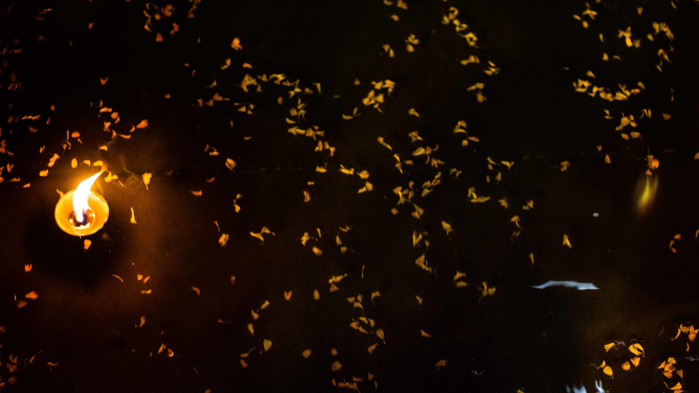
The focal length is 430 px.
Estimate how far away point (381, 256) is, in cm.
52.8
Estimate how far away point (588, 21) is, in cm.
56.4
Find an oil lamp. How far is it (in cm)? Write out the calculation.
Position in the image: (82, 209)
Edges: (68, 234), (103, 171)
Apparent size = √((103 - 68)² + (234 - 171)²) = 72 px
Physical size ≈ 8.4 cm
Depth = focal length × physical size / apparent size = 430 × 8.4 / 72 = 50.2 cm
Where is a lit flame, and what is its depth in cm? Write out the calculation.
Position in the image: (83, 197)
Edges: (75, 221), (95, 173)
Apparent size = √((95 - 75)² + (221 - 173)²) = 52 px
Physical size ≈ 5.9 cm
Depth = focal length × physical size / apparent size = 430 × 5.9 / 52 = 48.8 cm
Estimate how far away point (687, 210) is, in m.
0.55
